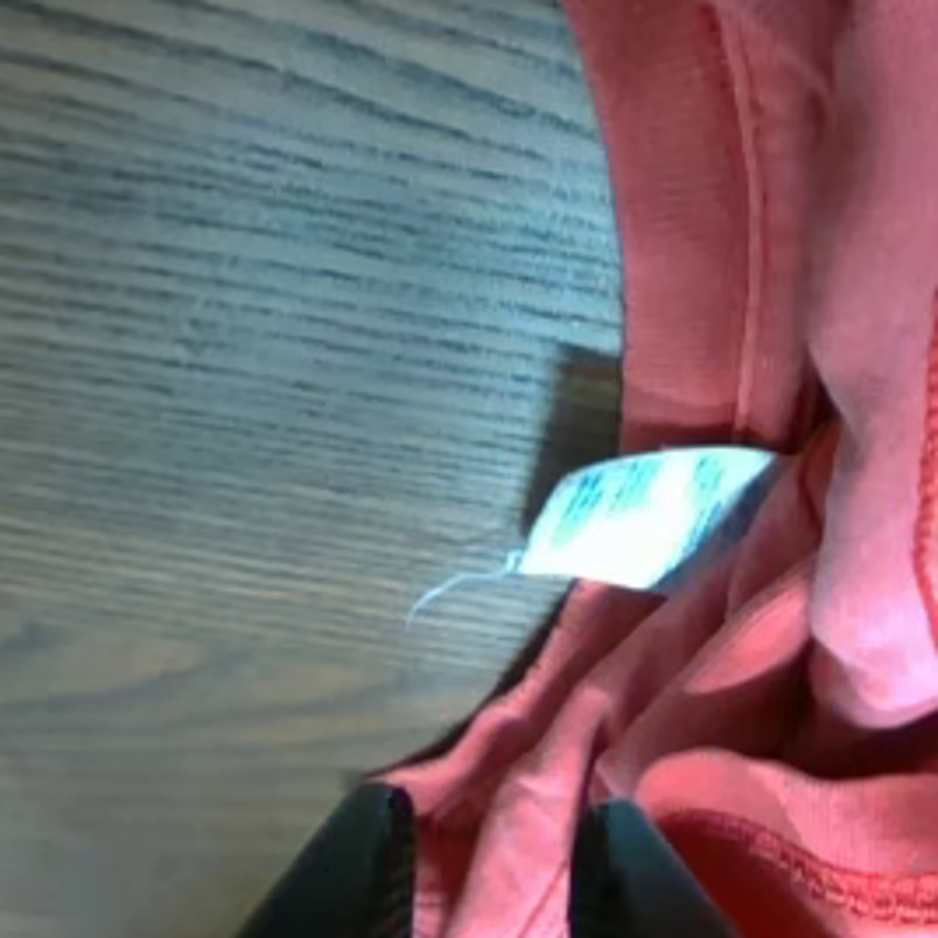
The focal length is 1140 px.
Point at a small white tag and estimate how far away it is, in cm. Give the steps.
Location: (649, 509)
Edge pixels: (537, 519), (747, 519)
Size in the image = 747 − 537 = 210 px
Actual size ≈ 2.9 cm
Distance = focal length × actual size / size in the image = 1140 × 2.9 / 210 = 15.7 cm
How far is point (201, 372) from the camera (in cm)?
14.5
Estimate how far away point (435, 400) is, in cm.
14.7
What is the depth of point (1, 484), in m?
0.16
